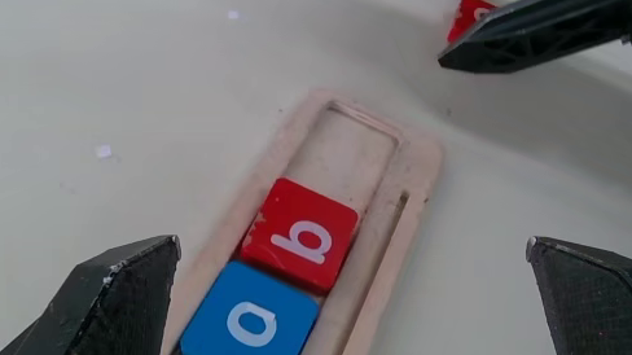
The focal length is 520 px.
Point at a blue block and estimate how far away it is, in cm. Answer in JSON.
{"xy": [251, 324], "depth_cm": 14.7}
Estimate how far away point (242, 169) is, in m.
0.19
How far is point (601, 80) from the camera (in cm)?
24.4
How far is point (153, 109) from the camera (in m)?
0.20
